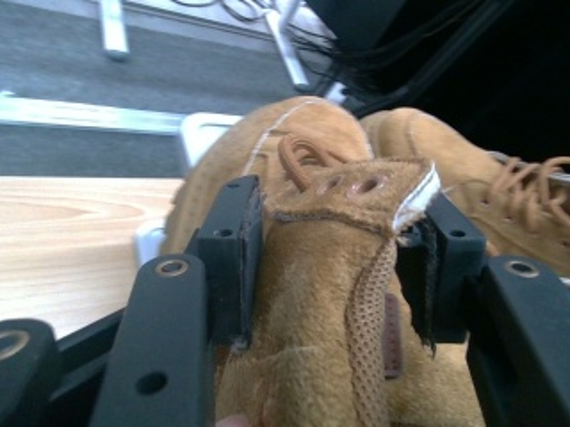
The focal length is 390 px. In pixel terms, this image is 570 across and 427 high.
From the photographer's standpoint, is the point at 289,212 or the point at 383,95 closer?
the point at 289,212

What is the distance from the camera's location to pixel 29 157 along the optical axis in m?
1.018

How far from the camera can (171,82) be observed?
1376 millimetres

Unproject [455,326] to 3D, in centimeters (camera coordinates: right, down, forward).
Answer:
(3.8, 2.5, 8.5)

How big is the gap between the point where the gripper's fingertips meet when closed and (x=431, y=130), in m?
0.238

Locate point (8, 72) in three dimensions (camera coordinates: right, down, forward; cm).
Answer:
(-77.0, -39.5, 110.2)

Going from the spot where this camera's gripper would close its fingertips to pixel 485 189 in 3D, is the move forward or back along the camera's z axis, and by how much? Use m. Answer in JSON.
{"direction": "forward", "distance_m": 0.169}

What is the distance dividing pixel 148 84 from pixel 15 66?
1.201ft

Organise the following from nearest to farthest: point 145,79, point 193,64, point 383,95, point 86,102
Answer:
point 86,102 → point 145,79 → point 193,64 → point 383,95

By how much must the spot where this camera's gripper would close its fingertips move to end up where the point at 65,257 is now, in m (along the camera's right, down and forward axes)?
(-0.201, 0.043, 0.237)

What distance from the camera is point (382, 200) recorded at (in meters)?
0.088

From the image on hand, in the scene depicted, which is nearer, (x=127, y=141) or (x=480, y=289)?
(x=480, y=289)

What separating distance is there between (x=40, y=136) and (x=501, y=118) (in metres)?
1.465

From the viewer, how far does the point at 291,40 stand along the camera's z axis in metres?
1.873

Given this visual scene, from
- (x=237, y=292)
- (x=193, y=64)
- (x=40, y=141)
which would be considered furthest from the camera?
(x=193, y=64)

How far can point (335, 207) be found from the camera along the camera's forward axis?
91 millimetres

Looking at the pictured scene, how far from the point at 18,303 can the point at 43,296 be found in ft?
0.056

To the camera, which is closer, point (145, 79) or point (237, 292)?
point (237, 292)

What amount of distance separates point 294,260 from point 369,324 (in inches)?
0.91

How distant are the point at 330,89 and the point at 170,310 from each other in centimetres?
185.9

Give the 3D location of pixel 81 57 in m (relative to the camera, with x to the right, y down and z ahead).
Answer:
(-0.645, -0.494, 1.244)

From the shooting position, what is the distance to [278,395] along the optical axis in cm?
7.8

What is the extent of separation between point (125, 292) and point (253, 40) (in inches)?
63.90

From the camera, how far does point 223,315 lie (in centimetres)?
8.6

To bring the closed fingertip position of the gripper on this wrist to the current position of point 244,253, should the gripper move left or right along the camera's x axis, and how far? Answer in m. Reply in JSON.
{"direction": "left", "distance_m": 0.018}

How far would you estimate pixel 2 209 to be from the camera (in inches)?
13.41

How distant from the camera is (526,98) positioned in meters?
1.270
